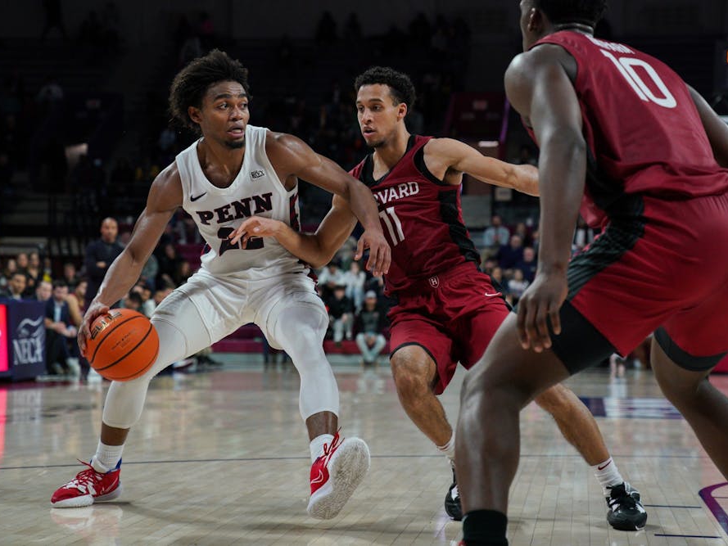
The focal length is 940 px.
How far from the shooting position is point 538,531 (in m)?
3.82

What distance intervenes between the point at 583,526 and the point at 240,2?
964 inches

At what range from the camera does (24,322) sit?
12.0 m

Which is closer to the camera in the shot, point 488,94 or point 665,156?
point 665,156

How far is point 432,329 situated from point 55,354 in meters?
9.79

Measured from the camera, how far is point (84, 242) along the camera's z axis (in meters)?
19.1

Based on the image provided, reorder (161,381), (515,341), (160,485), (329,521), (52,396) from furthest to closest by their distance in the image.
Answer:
(161,381), (52,396), (160,485), (329,521), (515,341)

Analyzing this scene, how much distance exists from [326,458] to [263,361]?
1311cm

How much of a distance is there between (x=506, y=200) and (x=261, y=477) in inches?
592

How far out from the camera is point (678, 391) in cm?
303

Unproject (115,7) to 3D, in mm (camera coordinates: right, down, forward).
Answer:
(-6907, -7385, 26041)

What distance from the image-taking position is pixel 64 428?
7.20m

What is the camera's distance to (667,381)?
302 cm

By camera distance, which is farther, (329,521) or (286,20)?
(286,20)

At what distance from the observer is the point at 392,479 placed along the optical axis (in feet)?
16.6

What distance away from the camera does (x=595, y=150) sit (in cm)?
261

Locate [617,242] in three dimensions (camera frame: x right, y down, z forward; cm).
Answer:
(68, -8, 253)

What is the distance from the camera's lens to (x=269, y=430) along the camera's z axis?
7.28m

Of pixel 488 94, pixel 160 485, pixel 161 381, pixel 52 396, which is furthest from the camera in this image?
pixel 488 94

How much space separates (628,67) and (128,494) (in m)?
3.19

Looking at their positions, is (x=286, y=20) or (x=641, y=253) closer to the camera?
(x=641, y=253)

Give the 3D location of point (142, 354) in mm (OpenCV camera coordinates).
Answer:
(-978, 359, 4138)

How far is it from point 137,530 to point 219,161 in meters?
1.74
